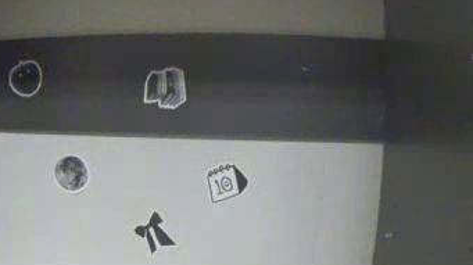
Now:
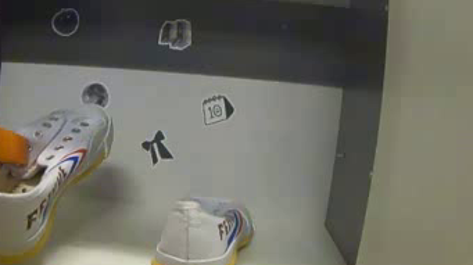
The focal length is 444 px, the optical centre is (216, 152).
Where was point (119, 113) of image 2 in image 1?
[103, 192]
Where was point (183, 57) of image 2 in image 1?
[178, 117]
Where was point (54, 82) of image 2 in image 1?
[20, 156]
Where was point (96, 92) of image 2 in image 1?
[72, 167]
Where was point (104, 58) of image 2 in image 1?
[79, 123]
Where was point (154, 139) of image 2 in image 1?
[150, 223]
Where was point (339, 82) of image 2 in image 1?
[378, 136]
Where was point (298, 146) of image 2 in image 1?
[333, 222]
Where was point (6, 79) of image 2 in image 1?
out of view
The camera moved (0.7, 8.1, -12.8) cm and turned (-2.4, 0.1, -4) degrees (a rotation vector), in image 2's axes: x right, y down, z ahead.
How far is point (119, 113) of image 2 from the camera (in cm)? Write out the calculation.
Match in image 1: (103, 192)
Lens distortion: too large to triangulate
Estimated depth: about 59.0 cm
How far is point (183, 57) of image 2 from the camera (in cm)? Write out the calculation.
Match in image 1: (178, 117)
Lens distortion: too large to triangulate
Estimated depth: about 57.6 cm
